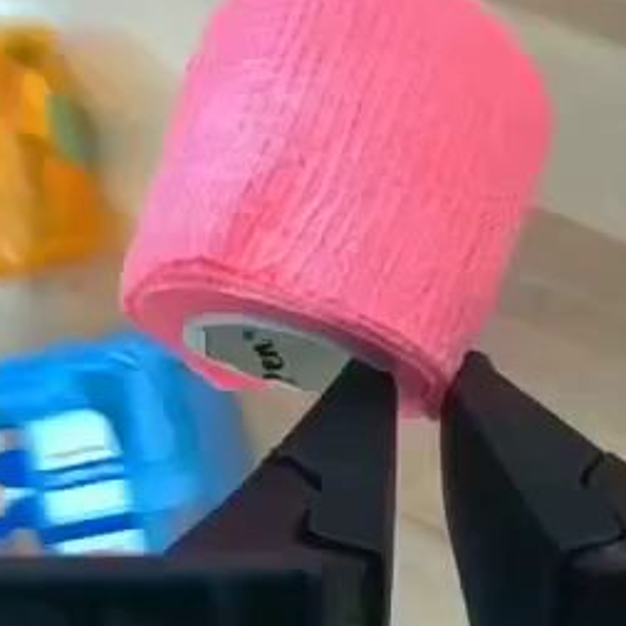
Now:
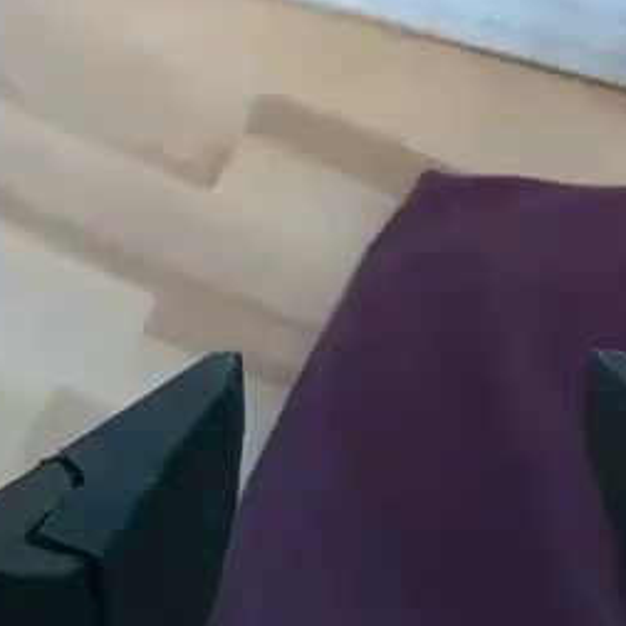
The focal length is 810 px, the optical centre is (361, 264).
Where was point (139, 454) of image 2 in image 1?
on the gripper
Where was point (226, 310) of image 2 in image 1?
out of view
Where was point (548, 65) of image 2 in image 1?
out of view
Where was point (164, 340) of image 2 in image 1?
out of view
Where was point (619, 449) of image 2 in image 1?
on the gripper
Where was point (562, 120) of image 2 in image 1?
out of view
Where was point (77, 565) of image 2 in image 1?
on the gripper
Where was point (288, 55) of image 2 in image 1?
out of view
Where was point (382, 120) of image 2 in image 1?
out of view
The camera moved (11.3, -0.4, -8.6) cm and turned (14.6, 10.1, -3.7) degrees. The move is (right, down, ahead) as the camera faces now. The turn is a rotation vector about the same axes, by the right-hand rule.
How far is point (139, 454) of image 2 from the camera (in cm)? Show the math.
Same point in image 1: it moves with the camera, so can't triangulate
Estimated depth ≈ 7.3 cm
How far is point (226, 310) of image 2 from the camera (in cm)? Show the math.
Same point in image 1: out of view, so can't triangulate
Estimated depth ≈ 28.9 cm
